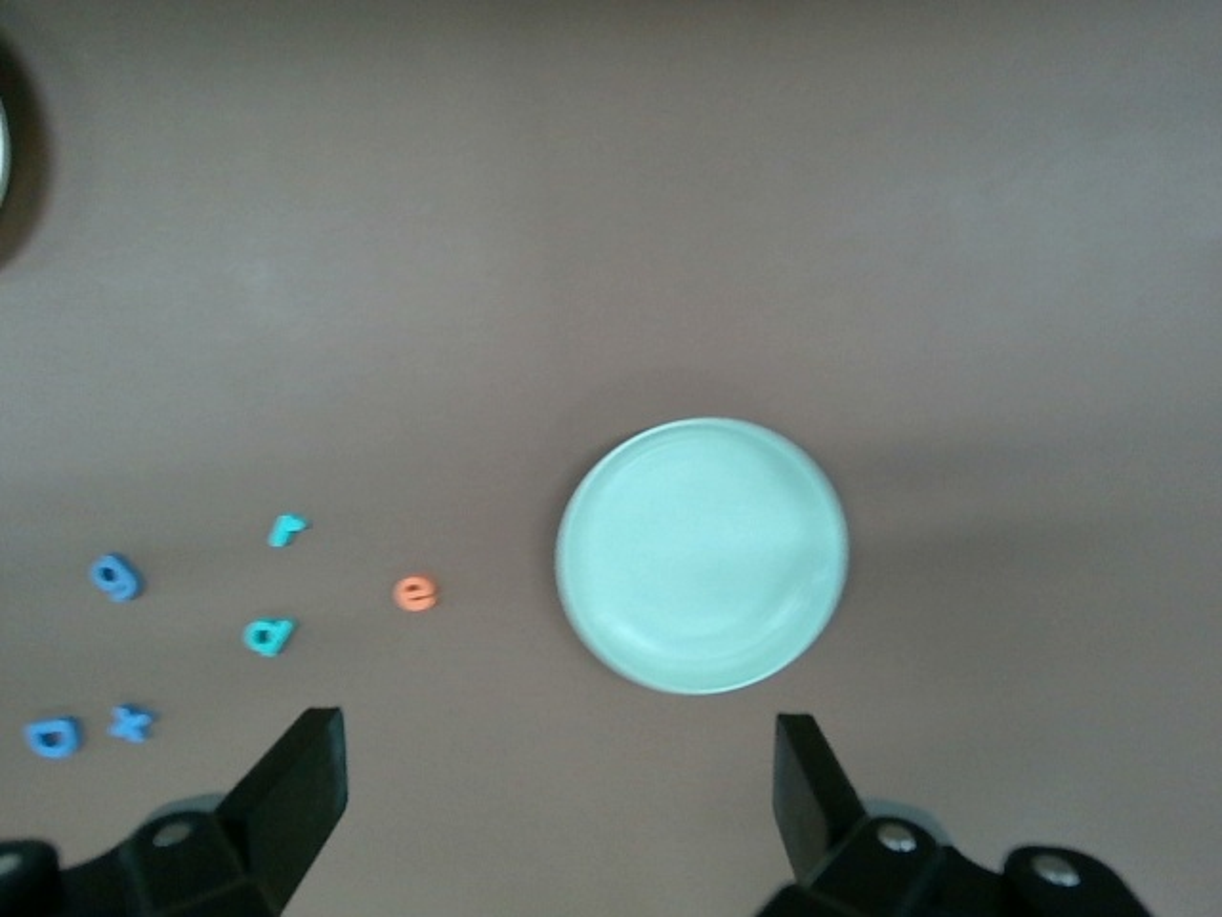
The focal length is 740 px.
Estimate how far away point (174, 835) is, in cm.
10.3
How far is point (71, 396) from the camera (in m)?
0.515
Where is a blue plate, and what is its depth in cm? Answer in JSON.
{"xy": [701, 549], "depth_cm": 53.4}
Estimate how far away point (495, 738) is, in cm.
56.0
